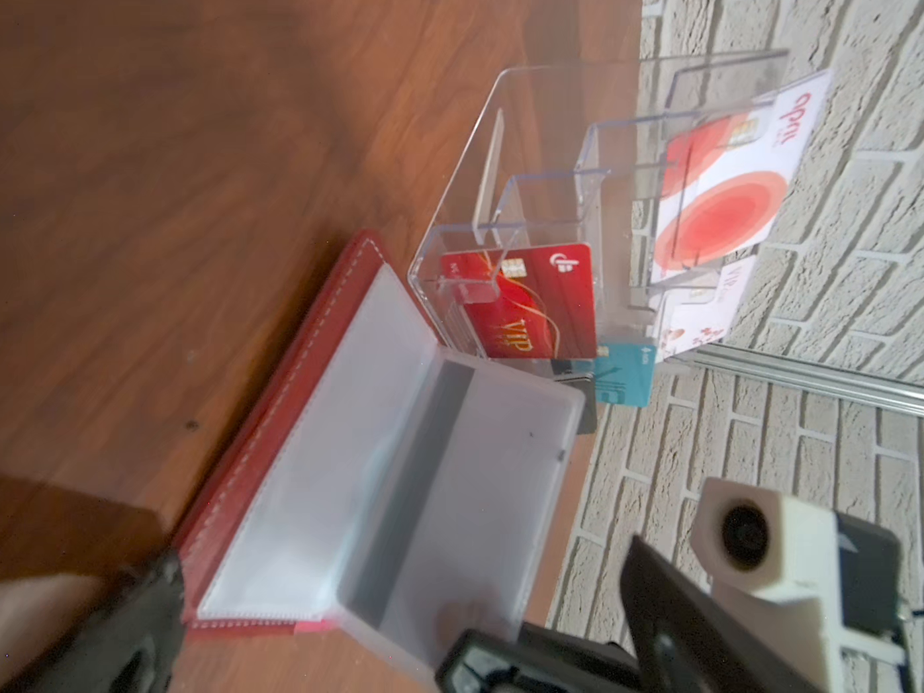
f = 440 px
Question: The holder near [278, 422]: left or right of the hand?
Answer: I'd say left.

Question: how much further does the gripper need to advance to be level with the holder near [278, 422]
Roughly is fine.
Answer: Around 3 cm to go.

